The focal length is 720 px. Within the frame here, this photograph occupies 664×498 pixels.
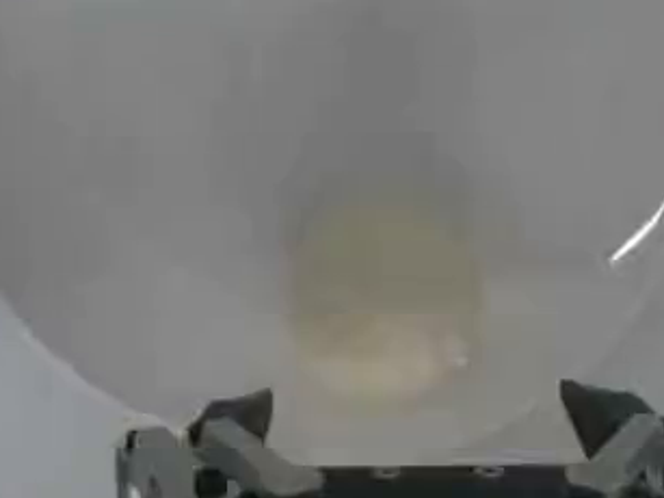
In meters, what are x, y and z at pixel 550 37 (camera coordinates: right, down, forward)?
(0.092, -0.089, 0.294)

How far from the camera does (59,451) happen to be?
0.885ft

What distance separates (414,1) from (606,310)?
0.527 feet

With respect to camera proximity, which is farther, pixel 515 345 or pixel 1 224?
pixel 515 345

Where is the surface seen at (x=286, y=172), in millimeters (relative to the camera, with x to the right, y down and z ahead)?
(-17, -29, 277)

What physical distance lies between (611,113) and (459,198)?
0.265 ft

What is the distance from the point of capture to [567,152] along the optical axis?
302 millimetres

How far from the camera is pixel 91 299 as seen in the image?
0.876ft

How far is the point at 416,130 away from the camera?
286 millimetres

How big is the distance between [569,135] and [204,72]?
0.505 feet

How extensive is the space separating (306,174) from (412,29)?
0.071 m

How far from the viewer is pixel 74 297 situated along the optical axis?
26.5 cm

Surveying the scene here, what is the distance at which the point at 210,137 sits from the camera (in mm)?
269

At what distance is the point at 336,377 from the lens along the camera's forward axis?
0.955 ft

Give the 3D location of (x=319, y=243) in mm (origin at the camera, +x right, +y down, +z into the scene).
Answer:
(-5, -2, 283)

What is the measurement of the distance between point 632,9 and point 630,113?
1.77 inches

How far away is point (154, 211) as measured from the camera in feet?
0.883

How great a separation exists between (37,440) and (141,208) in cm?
9.1

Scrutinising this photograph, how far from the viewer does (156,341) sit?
0.275 metres
